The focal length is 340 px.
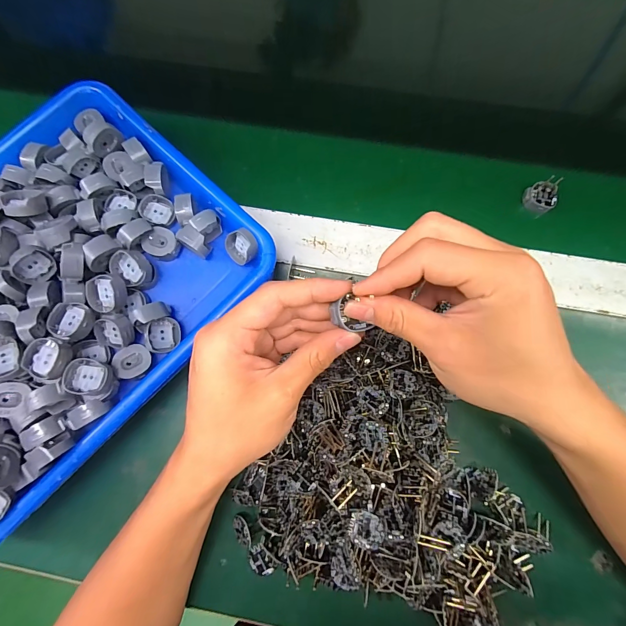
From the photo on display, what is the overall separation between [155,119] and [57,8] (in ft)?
2.85

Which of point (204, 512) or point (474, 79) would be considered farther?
point (474, 79)

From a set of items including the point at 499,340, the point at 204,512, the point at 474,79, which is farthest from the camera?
the point at 474,79

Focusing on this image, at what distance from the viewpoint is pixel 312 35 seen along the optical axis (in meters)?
0.83

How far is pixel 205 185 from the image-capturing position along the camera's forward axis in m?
0.28

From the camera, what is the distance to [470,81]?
0.83 m

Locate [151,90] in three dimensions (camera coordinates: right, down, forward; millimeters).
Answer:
(-558, -768, 1170)

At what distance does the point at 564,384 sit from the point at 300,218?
24.3cm

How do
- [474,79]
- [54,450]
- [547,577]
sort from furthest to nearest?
[474,79] → [547,577] → [54,450]

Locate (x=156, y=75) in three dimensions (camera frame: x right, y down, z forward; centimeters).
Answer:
(-53.4, -81.0, 115.6)

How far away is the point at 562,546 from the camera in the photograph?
0.884 feet

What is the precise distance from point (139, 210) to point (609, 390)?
0.43 meters

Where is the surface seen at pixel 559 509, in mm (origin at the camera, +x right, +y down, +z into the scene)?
(202, 161, 277)

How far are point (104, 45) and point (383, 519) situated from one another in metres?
1.37

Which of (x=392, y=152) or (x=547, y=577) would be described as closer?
(x=547, y=577)

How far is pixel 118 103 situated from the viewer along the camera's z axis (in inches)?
11.50

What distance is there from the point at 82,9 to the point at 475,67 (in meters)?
1.02

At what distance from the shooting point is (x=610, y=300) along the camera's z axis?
302 millimetres

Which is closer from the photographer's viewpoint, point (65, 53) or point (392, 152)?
point (392, 152)

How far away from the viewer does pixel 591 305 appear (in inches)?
11.88

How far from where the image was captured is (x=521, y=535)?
260 mm

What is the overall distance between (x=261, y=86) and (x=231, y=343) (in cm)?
99.2

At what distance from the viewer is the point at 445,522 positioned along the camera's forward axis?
23.7 cm
